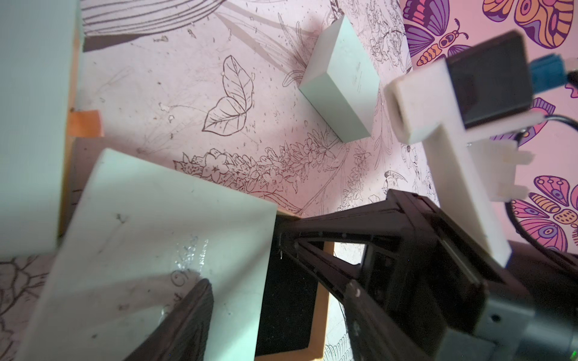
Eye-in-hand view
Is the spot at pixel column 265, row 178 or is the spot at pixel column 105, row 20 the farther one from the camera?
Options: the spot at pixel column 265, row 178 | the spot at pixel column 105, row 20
the spot at pixel column 265, row 178

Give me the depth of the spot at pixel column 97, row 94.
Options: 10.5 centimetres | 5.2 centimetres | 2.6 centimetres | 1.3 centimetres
10.5 centimetres

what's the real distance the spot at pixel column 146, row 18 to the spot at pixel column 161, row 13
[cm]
1.1 centimetres

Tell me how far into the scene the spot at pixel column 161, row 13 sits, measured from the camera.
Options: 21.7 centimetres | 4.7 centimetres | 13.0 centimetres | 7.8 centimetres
13.0 centimetres

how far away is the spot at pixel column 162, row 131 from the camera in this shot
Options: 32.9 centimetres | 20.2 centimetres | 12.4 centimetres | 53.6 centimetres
12.4 centimetres

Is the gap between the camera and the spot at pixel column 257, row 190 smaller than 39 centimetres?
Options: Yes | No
Yes

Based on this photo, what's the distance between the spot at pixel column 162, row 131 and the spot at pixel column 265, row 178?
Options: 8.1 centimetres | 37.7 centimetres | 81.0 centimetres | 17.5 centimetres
8.1 centimetres

